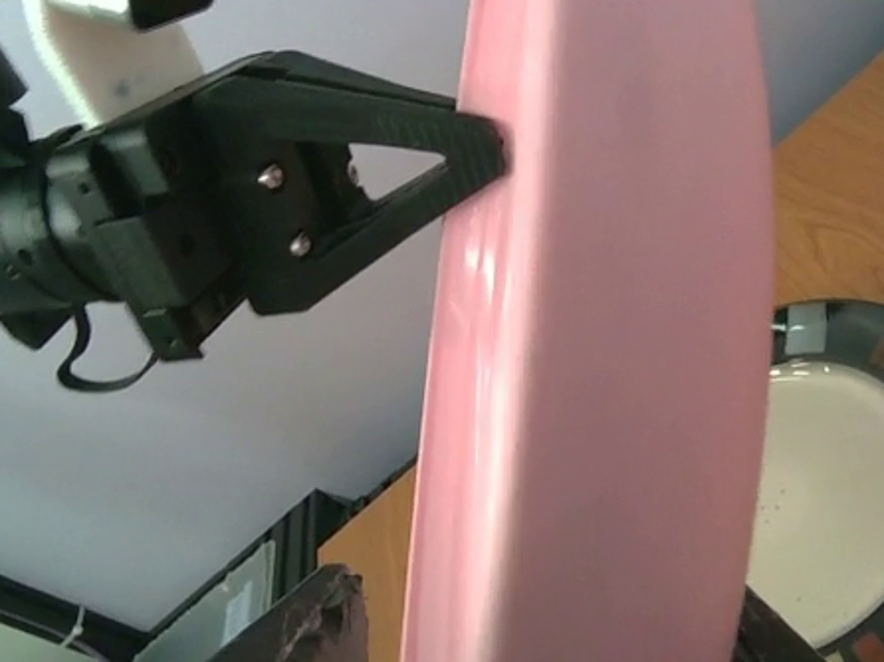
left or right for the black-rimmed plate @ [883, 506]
right
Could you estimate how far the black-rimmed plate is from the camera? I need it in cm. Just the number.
33.1
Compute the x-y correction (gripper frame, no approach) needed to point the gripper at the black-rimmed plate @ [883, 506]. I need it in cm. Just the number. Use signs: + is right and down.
[15.0, 14.6]
